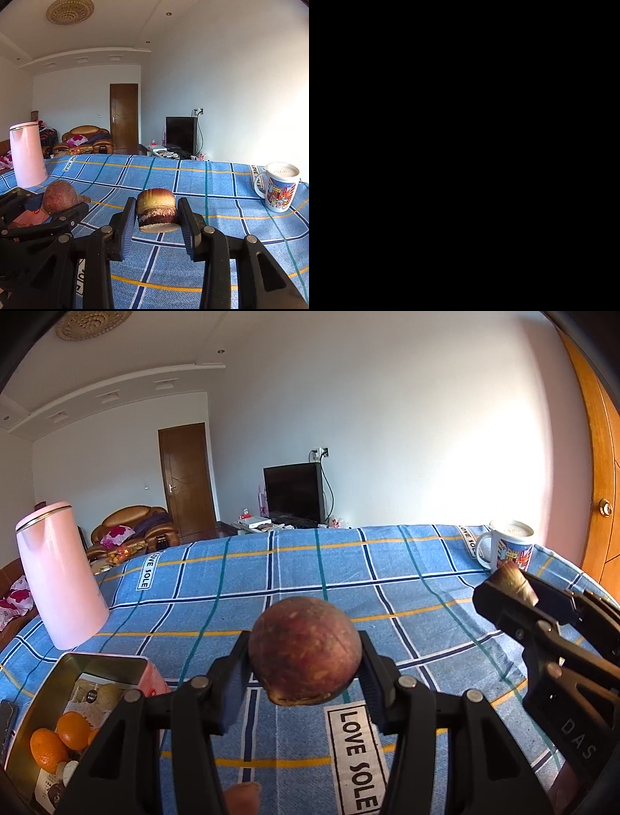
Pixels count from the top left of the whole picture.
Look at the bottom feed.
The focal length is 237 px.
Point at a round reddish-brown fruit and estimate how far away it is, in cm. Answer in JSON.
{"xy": [304, 656], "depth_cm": 8.0}
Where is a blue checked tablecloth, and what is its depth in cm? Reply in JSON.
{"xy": [302, 567], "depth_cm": 36.2}
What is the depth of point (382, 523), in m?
1.388
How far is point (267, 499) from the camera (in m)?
2.131
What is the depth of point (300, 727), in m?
0.153
